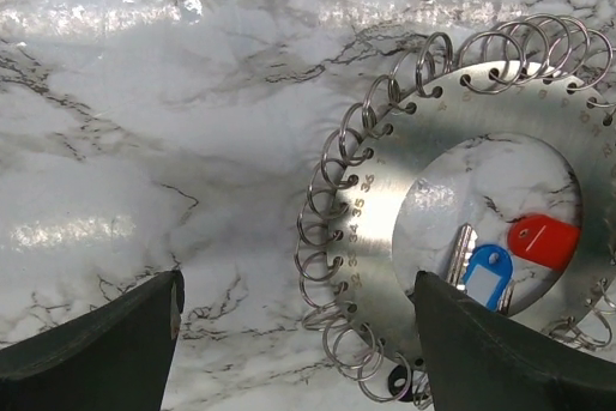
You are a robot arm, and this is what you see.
### Which half of the photo would you search to find the red tag at pixel x=544, y=241, left or right?
A. right
B. left
A. right

### If one sentence says the blue tag at pixel x=488, y=274 is not left of centre and another says the blue tag at pixel x=488, y=274 is not right of centre, which sentence is wrong, the first or the second?
A. the first
B. the second
B. the second

